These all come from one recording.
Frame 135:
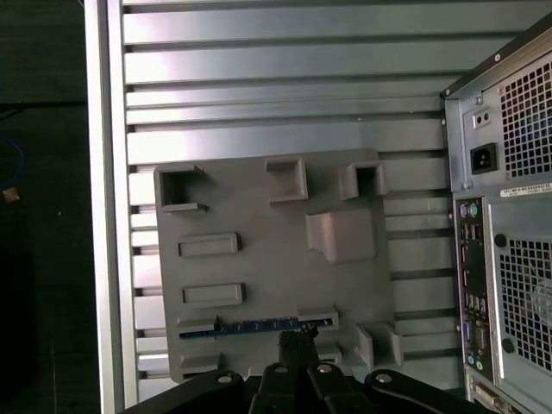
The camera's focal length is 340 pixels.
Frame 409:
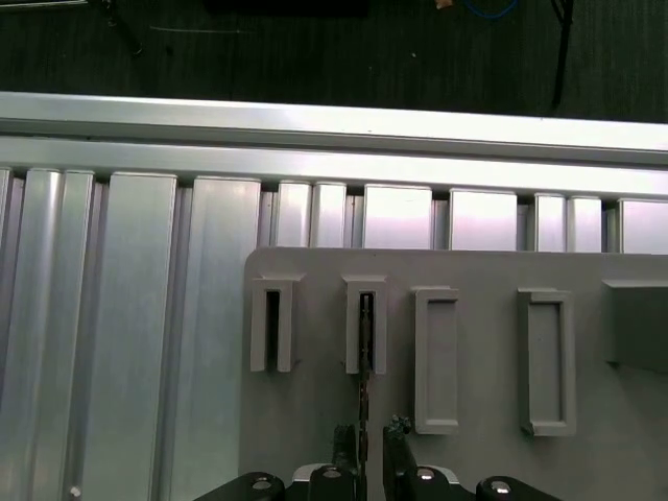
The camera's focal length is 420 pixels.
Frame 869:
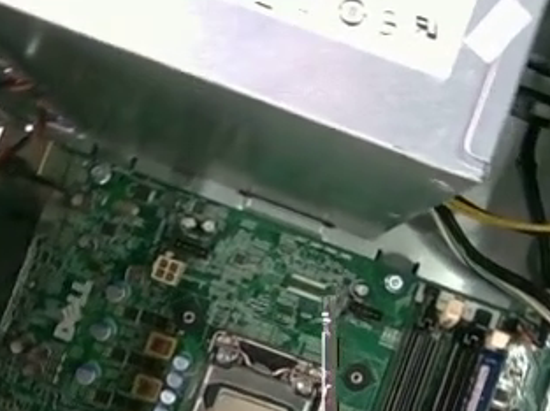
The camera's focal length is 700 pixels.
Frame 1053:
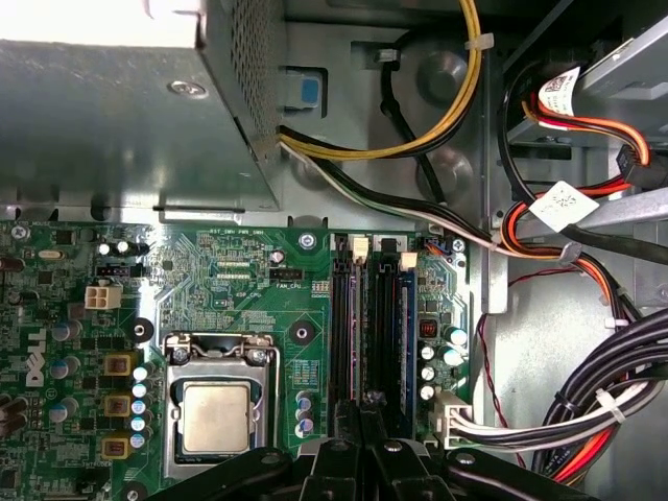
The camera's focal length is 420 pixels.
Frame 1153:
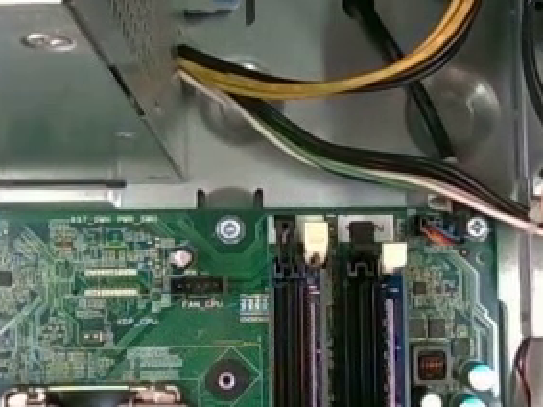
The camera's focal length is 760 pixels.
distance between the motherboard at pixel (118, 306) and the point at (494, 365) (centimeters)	11
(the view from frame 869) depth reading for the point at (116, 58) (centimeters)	17
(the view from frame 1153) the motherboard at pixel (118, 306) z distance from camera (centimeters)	22
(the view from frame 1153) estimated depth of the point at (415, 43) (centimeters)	24
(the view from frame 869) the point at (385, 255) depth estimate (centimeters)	31
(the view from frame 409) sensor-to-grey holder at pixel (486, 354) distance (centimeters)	18
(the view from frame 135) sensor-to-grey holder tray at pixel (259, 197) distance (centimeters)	32
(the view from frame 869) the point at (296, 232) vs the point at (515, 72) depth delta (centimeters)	14
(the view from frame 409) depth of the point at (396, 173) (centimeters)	19
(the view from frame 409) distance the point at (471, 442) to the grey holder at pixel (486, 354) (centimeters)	4
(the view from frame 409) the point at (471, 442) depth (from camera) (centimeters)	18
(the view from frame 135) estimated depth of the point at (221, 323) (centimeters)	32
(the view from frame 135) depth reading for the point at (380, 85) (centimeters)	34
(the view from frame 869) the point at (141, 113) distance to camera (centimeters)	22
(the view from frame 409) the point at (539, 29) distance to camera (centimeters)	100
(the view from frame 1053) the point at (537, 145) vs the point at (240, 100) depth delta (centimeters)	12
